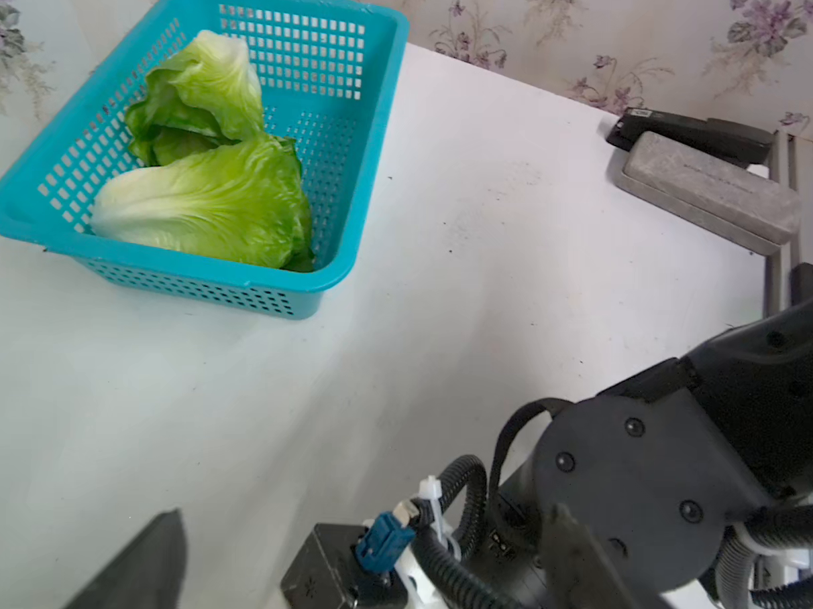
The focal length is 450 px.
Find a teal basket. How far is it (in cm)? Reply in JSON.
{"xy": [328, 47], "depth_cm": 51.2}
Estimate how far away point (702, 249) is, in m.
0.46
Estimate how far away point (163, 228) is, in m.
0.35
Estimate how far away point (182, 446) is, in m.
0.33
